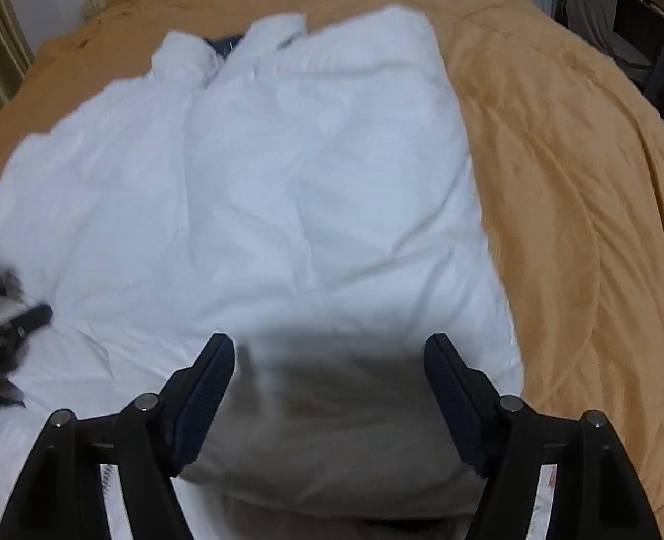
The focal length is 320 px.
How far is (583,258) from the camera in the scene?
21.1 centimetres

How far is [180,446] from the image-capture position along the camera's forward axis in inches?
2.57

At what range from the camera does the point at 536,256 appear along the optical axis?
217 mm

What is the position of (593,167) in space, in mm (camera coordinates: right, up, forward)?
(282, 105, 248)

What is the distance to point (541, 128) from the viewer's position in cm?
27.5

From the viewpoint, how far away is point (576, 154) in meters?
0.256

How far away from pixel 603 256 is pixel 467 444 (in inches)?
9.86

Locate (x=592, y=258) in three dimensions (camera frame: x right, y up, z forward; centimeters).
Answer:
(22.3, 0.7, 21.0)

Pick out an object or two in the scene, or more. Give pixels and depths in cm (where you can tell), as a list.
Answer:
- jacket [253, 170]
- mustard-yellow cover [594, 223]: 22.2 cm

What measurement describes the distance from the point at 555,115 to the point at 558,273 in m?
0.223

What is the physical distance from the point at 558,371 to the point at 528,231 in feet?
0.372

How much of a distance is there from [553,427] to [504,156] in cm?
26.5

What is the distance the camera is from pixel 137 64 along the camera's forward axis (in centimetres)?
44.7

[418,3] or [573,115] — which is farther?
[418,3]

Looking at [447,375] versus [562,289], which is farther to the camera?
[562,289]

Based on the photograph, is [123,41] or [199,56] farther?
[123,41]

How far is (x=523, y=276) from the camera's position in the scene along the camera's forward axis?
21.2 centimetres

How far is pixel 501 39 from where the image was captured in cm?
40.6
